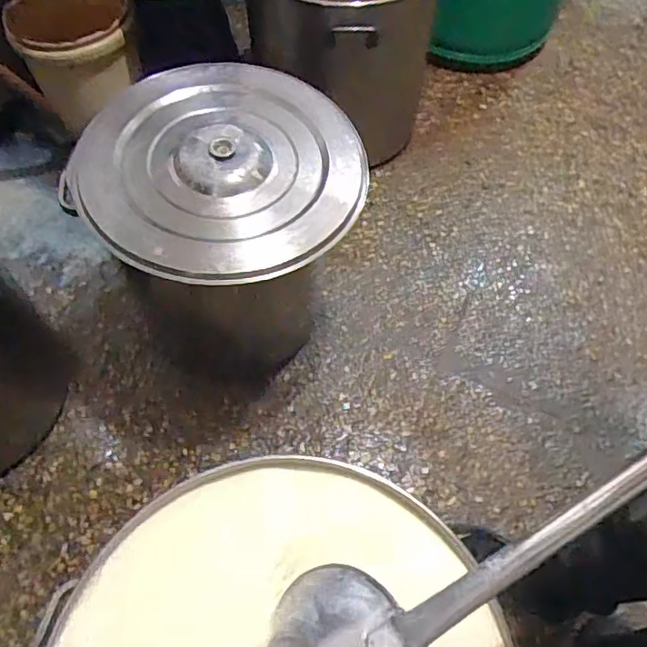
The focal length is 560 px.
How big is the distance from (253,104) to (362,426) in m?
0.701

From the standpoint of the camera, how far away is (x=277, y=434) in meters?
1.240

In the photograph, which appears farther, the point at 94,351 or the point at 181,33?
the point at 181,33

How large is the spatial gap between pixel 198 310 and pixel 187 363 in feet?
0.431

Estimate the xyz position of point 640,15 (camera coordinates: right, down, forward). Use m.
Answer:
(1.151, -1.118, 2.044)

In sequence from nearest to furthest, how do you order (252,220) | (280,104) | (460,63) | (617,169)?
(252,220), (280,104), (617,169), (460,63)

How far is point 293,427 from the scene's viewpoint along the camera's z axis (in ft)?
4.101

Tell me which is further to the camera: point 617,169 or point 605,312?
point 617,169

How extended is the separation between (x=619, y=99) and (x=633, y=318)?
821mm

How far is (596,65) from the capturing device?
6.128 feet

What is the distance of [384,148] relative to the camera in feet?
6.962

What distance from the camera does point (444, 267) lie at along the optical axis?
1474 mm

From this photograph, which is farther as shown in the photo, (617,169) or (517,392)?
(617,169)

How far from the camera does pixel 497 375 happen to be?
1306 millimetres

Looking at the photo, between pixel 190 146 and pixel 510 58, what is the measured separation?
4.617 feet

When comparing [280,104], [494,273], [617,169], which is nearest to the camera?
[280,104]

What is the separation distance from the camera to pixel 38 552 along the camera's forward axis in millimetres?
1120

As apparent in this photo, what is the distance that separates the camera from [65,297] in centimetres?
143.5

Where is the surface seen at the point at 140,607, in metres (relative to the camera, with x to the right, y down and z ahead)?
(-0.208, 0.322, 0.637)

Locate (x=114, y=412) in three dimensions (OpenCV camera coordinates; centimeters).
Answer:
(-46.3, 19.7, 124.9)

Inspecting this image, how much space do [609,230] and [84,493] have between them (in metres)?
1.466

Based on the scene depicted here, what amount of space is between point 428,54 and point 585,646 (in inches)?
63.84

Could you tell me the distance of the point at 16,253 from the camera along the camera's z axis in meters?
1.500
